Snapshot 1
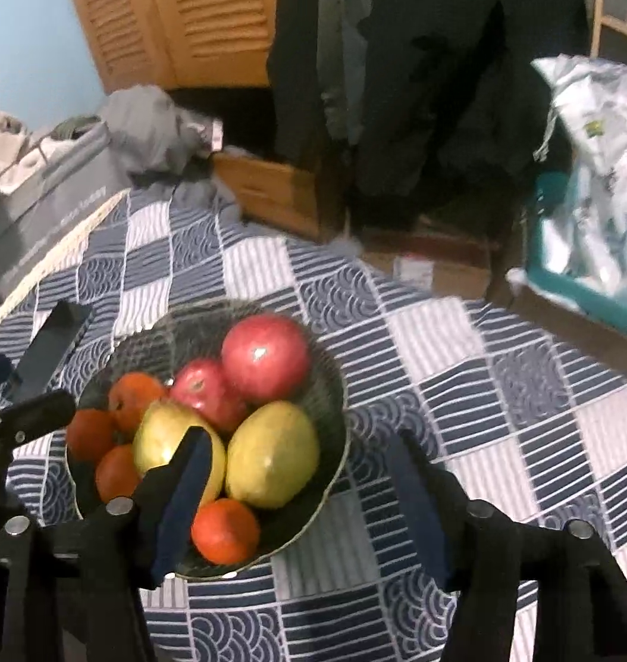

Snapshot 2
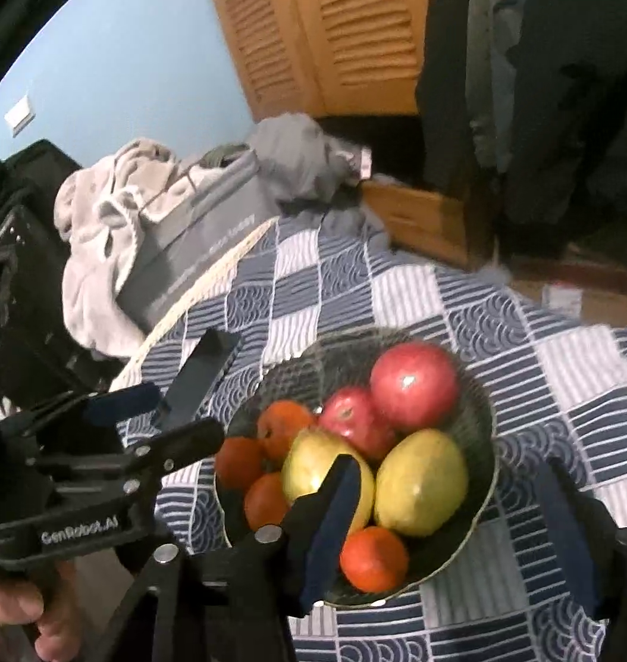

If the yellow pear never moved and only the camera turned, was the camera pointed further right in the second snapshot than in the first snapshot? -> No
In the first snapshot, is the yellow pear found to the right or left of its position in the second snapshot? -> Left
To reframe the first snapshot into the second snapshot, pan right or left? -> Left
